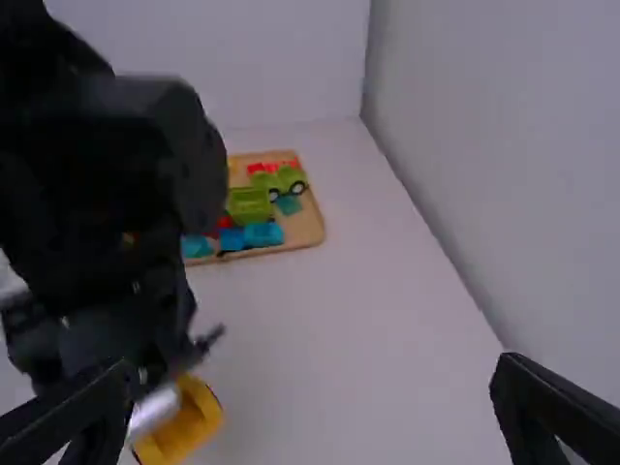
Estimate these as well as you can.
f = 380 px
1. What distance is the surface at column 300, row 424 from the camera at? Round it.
0.40 m
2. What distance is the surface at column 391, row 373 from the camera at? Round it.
0.44 m
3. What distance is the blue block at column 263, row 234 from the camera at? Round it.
0.56 m
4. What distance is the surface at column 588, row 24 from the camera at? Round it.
0.33 m
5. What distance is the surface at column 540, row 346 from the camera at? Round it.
0.44 m
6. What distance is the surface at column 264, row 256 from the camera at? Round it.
0.57 m
